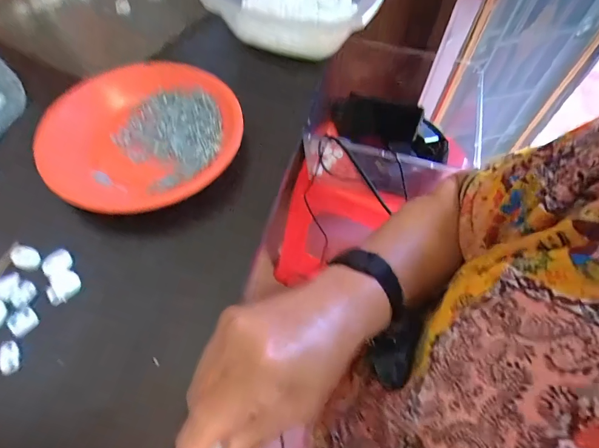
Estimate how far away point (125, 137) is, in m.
0.356
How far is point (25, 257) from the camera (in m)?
0.300
